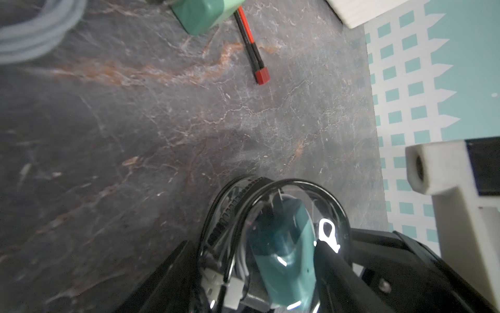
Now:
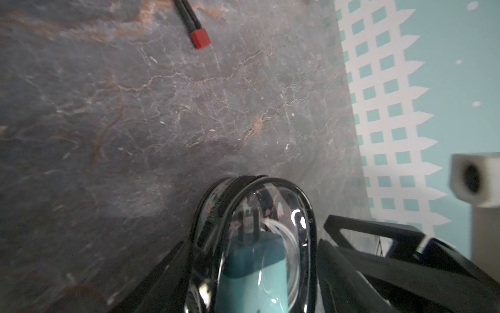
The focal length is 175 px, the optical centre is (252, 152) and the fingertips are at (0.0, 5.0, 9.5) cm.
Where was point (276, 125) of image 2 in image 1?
[313, 150]
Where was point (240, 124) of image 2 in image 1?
[285, 150]
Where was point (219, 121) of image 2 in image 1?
[271, 148]
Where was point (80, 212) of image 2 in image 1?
[176, 227]
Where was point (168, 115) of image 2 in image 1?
[235, 144]
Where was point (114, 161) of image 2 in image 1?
[199, 184]
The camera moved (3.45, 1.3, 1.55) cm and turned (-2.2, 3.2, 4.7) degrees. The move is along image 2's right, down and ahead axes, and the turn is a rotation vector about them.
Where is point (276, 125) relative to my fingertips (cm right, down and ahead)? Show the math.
Same point in image 1: (313, 150)
Lens distortion: small
Corrected for the turn = (313, 150) rotated by (2.2, -3.2, -4.7) degrees = (302, 139)
Parallax in x = 302 − 276 = 26 px
Pixels from centre = 302 − 252 = 50 px
Depth = (focal length × move right − pixels from centre × move ahead) ÷ parallax = (175 × 3.45 − 50 × 1.55) ÷ 26 = (603.75 − 77.5) ÷ 26 = 526.25 ÷ 26 = 20.2 cm
Right of the camera ≈ 2.8 cm
Down from the camera ≈ -2.8 cm
Offset = (right, down, depth) − fingertips = (2.8, -2.8, 20.2) − (0.0, 5.0, 9.5) = (2.8, -7.8, 10.7) cm
Between the fingers? no
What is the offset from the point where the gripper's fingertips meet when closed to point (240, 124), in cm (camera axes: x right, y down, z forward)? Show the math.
Same point in image 1: (285, 150)
Lens distortion: small
Corrected for the turn = (285, 150) rotated by (2.2, -3.2, -4.7) degrees = (274, 141)
Parallax in x = 274 − 240 = 34 px
Pixels from centre = 274 − 252 = 22 px
Depth = (focal length × move right − pixels from centre × move ahead) ÷ parallax = (175 × 3.45 − 22 × 1.55) ÷ 34 = (603.75 − 34.1) ÷ 34 = 569.65 ÷ 34 = 16.8 cm
Right of the camera ≈ -1.1 cm
Down from the camera ≈ -2.5 cm
Offset = (right, down, depth) − fingertips = (-1.1, -2.5, 16.8) − (0.0, 5.0, 9.5) = (-1.1, -7.5, 7.3) cm
Between the fingers? no
